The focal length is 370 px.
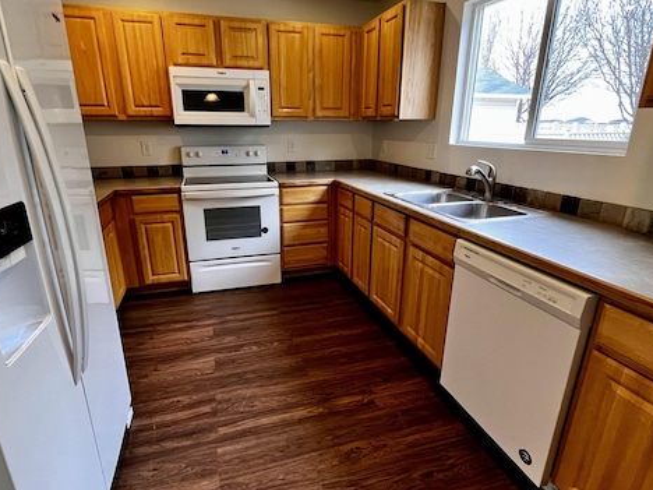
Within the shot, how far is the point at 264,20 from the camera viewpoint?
293 centimetres

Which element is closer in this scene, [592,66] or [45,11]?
[45,11]

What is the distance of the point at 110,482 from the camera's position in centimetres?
131

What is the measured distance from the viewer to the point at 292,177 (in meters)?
3.26

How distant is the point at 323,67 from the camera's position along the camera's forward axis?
3.14 m

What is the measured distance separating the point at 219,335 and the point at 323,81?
7.41ft

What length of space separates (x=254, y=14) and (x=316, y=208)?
5.74ft

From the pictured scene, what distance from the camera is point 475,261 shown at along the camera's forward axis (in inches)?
59.9

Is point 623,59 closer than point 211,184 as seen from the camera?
Yes

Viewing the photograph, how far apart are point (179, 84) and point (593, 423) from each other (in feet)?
10.1

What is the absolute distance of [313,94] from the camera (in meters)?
3.18

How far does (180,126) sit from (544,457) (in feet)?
10.6

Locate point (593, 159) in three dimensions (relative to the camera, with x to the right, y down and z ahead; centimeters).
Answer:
(122, -39, 173)

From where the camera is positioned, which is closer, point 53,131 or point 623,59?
point 53,131

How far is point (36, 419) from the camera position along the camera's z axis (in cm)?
84

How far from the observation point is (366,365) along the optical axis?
6.99 ft

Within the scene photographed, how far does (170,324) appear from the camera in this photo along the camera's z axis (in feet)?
8.28

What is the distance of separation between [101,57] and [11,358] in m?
2.64

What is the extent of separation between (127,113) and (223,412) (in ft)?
7.72

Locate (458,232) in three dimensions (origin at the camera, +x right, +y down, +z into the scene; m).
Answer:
(0.58, -0.05, 1.64)

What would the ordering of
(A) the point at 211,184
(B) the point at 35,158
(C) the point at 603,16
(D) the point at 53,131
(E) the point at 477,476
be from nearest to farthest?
(B) the point at 35,158 → (D) the point at 53,131 → (E) the point at 477,476 → (C) the point at 603,16 → (A) the point at 211,184

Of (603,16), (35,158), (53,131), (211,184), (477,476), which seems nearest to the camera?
(35,158)

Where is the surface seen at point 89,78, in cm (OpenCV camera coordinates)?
(-174, -122, 264)
